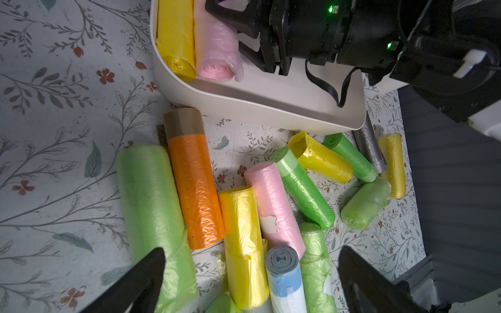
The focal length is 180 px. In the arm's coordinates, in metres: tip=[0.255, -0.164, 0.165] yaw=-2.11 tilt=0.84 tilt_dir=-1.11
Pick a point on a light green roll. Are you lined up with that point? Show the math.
Light green roll: at (155, 226)
Where the gripper would land if lowered vertically: (197, 226)
Error right in the picture ≈ -0.041 m
Error up in the picture ≈ 0.004 m
Picture right, in the arm's axes = (cos(yaw), sin(yaw)) = (cos(-2.11), sin(-2.11)) = (-0.513, -0.858)
Picture up, in the arm's axes = (-sin(yaw), cos(yaw)) = (0.858, -0.513)
Move = error right × picture right + error up × picture up = -0.041 × (-0.513, -0.858) + 0.004 × (0.858, -0.513) = (0.024, 0.033) m
Target = tip + move = (0.255, -0.164) + (0.024, 0.033) = (0.279, -0.131) m
Distance to move = √(0.024² + 0.033²) = 0.041 m
Lined up (within 0.02 m)? 0.041 ≥ 0.02, so no
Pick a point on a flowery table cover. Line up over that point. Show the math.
Flowery table cover: at (84, 106)
Where the gripper would land if lowered vertically: (197, 226)
Error right in the picture ≈ -0.115 m
Error up in the picture ≈ 0.116 m
Picture right, in the arm's axes = (cos(yaw), sin(yaw)) = (cos(-2.11), sin(-2.11)) = (-0.513, -0.858)
Picture up, in the arm's axes = (-sin(yaw), cos(yaw)) = (0.858, -0.513)
Move = error right × picture right + error up × picture up = -0.115 × (-0.513, -0.858) + 0.116 × (0.858, -0.513) = (0.159, 0.039) m
Target = tip + move = (0.255, -0.164) + (0.159, 0.039) = (0.414, -0.125) m
Distance to move = √(0.159² + 0.039²) = 0.164 m
Lined up to begin with (within 0.02 m)? 0.164 ≥ 0.02, so no
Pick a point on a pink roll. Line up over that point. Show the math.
Pink roll: at (216, 41)
Where the gripper would land if lowered vertically: (197, 226)
Error right in the picture ≈ 0.004 m
Error up in the picture ≈ 0.192 m
Picture right, in the arm's axes = (cos(yaw), sin(yaw)) = (cos(-2.11), sin(-2.11)) = (-0.513, -0.858)
Picture up, in the arm's axes = (-sin(yaw), cos(yaw)) = (0.858, -0.513)
Move = error right × picture right + error up × picture up = 0.004 × (-0.513, -0.858) + 0.192 × (0.858, -0.513) = (0.163, -0.102) m
Target = tip + move = (0.255, -0.164) + (0.163, -0.102) = (0.418, -0.266) m
Distance to move = √(0.163² + (-0.102)²) = 0.192 m
Lined up to begin with (within 0.02 m)? 0.192 ≥ 0.02, so no
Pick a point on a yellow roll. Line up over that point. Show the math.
Yellow roll: at (317, 158)
Where the gripper would land if lowered vertically: (197, 226)
Error right in the picture ≈ 0.191 m
Error up in the picture ≈ 0.086 m
Picture right, in the arm's axes = (cos(yaw), sin(yaw)) = (cos(-2.11), sin(-2.11)) = (-0.513, -0.858)
Picture up, in the arm's axes = (-sin(yaw), cos(yaw)) = (0.858, -0.513)
Move = error right × picture right + error up × picture up = 0.191 × (-0.513, -0.858) + 0.086 × (0.858, -0.513) = (-0.024, -0.208) m
Target = tip + move = (0.255, -0.164) + (-0.024, -0.208) = (0.231, -0.372) m
Distance to move = √((-0.024)² + (-0.208)²) = 0.209 m
Lined up to begin with (within 0.02 m)? 0.209 ≥ 0.02, so no
